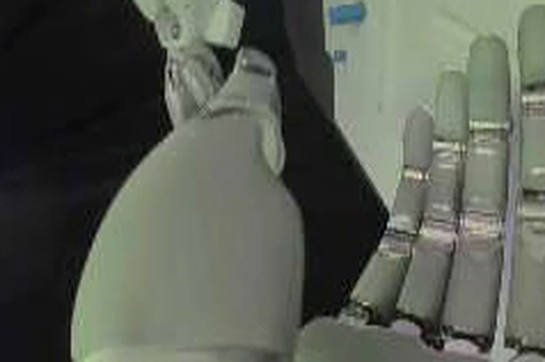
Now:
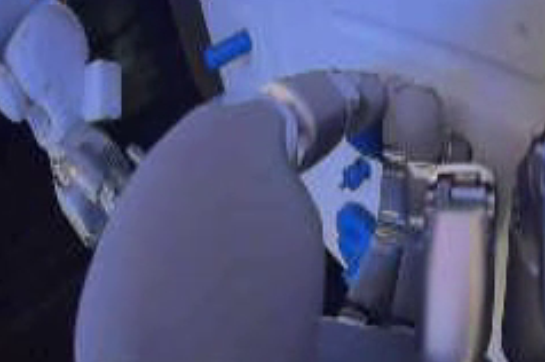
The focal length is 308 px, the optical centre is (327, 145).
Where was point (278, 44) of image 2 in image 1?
[389, 22]
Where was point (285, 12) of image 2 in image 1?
[401, 1]
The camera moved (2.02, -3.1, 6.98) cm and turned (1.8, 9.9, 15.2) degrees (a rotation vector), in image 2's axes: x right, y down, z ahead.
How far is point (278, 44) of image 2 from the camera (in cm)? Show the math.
Same point in image 1: (389, 22)
Lens distortion: too large to triangulate
Estimated depth: about 21.8 cm
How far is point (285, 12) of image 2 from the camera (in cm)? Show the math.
Same point in image 1: (401, 1)
Lens distortion: too large to triangulate
Estimated depth: about 19.6 cm
